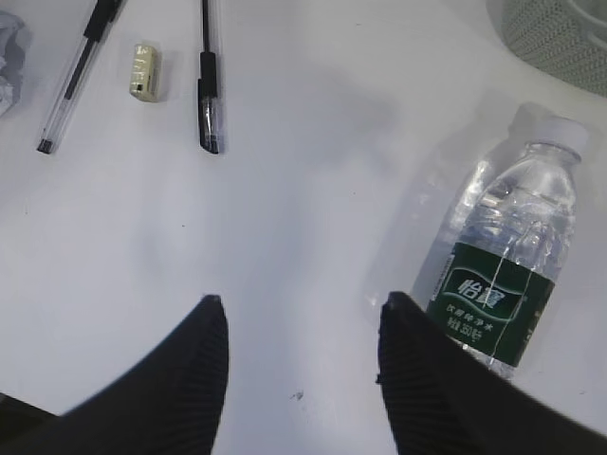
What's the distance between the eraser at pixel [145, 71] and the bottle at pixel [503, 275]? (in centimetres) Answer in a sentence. The eraser at pixel [145, 71] and the bottle at pixel [503, 275] are 24.9 centimetres apart.
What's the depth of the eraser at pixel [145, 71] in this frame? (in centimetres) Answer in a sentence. The eraser at pixel [145, 71] appears at a camera distance of 29.8 centimetres.
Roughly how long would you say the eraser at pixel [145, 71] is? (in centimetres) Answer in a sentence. The true length of the eraser at pixel [145, 71], not its pixel size, is 3.6 centimetres.
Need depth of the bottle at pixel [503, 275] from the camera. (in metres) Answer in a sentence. The camera is separated from the bottle at pixel [503, 275] by 0.262 metres.
